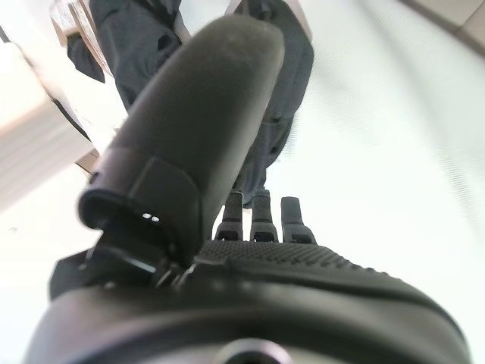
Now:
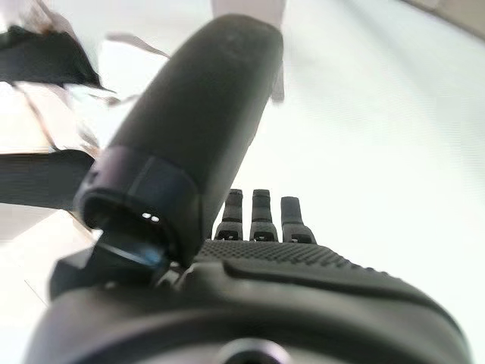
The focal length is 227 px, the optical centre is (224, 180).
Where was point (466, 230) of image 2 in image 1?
[452, 232]
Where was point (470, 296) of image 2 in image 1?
[447, 276]
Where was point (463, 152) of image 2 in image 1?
[462, 173]
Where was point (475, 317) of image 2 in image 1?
[449, 290]
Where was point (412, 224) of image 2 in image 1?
[410, 224]
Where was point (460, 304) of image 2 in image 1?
[438, 281]
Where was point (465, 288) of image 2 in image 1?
[444, 271]
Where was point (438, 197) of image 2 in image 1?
[434, 207]
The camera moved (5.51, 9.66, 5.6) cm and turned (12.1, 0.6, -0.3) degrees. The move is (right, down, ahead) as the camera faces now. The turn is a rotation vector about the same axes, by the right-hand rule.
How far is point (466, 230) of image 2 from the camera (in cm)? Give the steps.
In image 1: (452, 232)
Lens distortion: small
Without the rotation = (452, 232) rotated by (-12.1, -0.6, 0.3) degrees = (464, 286)
Parallax in y = 286 − 230 = 56 px
Pixels from centre = 286 − 180 = 106 px
Depth = (focal length × move down − pixels from centre × move ahead) / parallax = (227 × 9.66 − 106 × 5.6) / 56 = (2192.82 − 593.6) / 56 = 1599.22 / 56 = 28.6 cm
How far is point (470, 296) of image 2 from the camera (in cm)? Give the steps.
In image 1: (447, 276)
Lens distortion: small
Without the rotation = (447, 276) rotated by (-12.1, -0.6, 0.3) degrees = (469, 339)
Parallax in y = 339 − 296 = 43 px
Pixels from centre = 339 − 180 = 159 px
Depth = (focal length × move down − pixels from centre × move ahead) / parallax = (227 × 9.66 − 159 × 5.6) / 43 = (2192.82 − 890.4) / 43 = 1302.42 / 43 = 30.3 cm
